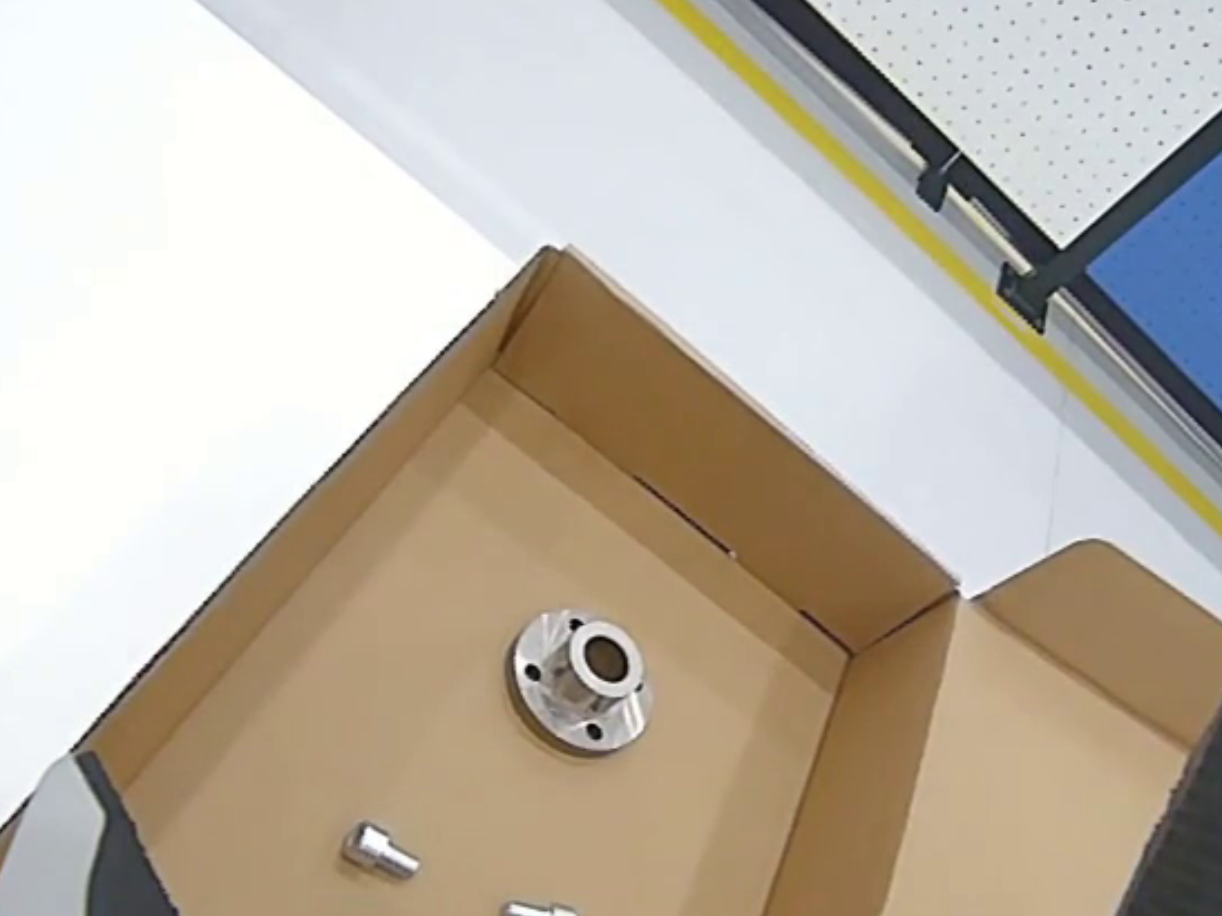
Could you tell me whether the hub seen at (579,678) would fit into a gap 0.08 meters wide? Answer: yes
